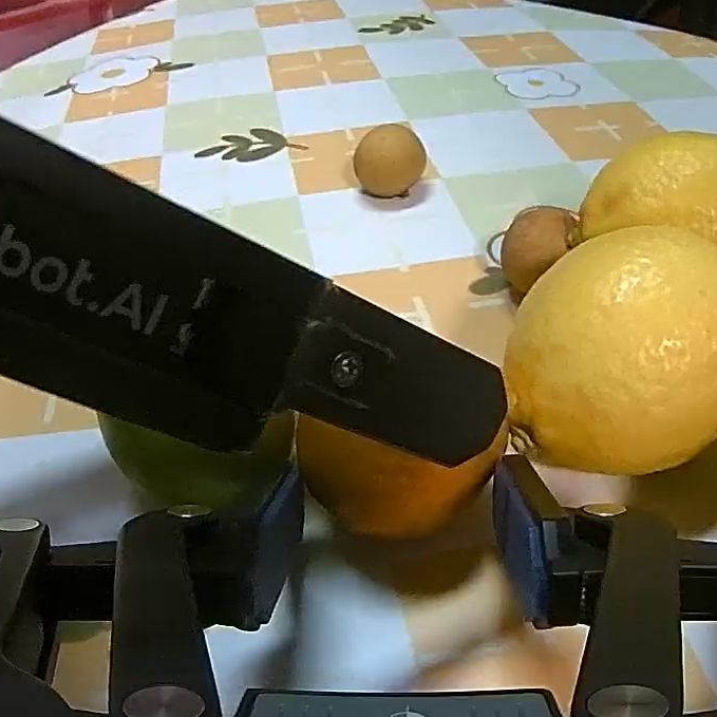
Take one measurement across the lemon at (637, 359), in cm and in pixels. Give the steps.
True span ≈ 5.3 cm
Edge pixels: (555, 263), (709, 443)
Span in pixels = √((709 - 555)² + (443 - 263)²) = 237 px
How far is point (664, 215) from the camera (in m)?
0.20
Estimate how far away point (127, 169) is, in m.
0.33
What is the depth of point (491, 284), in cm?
24.8
